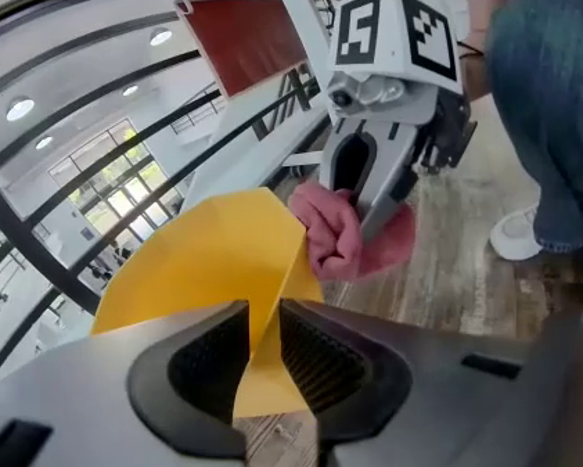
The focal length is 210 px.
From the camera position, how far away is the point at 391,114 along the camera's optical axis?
133 millimetres

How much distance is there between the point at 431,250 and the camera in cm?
40.2

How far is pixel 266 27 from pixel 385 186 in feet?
3.144

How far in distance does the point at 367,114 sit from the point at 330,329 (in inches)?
6.21

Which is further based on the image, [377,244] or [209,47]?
[209,47]

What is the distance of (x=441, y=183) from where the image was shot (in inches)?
19.87

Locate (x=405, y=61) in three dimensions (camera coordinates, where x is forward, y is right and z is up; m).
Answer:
(0.087, 0.066, 0.090)

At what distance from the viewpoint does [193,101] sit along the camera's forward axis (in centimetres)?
58.7

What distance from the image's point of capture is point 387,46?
0.300ft

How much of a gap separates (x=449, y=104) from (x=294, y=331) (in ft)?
0.557

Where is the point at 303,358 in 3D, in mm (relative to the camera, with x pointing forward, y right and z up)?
(91, 7, -57)

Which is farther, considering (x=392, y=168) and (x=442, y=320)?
(x=442, y=320)

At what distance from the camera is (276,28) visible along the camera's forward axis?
65.9 centimetres

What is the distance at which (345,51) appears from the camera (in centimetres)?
12.4

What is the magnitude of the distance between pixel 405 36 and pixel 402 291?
0.387m

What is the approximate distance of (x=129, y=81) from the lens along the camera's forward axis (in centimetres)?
40.3

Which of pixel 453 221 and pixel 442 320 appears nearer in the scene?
pixel 442 320

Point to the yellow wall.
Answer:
(193, 254)
